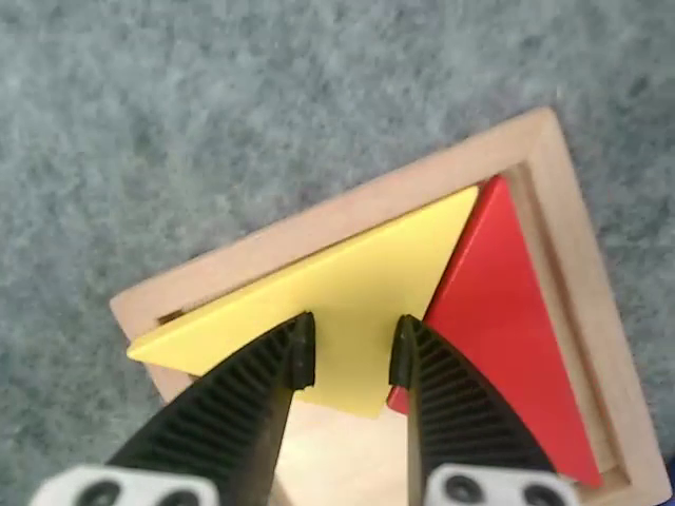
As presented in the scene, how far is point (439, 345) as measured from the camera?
0.113 m

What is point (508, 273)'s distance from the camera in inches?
4.94

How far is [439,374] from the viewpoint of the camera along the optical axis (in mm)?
104

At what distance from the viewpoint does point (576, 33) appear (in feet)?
0.372

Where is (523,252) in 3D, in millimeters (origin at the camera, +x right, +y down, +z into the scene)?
(46, 0, 124)

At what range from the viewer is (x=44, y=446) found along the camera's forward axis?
0.476 feet

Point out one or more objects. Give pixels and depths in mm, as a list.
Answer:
- tray (348,211): 120 mm
- yellow triangle (348,286): 127 mm
- red triangle (506,306): 128 mm

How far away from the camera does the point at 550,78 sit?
0.116 meters

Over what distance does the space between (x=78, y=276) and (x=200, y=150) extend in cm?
5.0

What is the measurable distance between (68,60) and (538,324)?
0.137 m

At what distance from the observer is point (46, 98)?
4.66 inches

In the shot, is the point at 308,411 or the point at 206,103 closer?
the point at 206,103

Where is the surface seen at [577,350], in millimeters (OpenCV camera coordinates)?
(65, 28, 136)

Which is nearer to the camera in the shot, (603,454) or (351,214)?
(351,214)

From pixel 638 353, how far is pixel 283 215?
0.108 meters

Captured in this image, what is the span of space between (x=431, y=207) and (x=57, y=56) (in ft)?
0.324

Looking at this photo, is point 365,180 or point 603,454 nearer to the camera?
point 365,180

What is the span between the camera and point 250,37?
4.49 inches
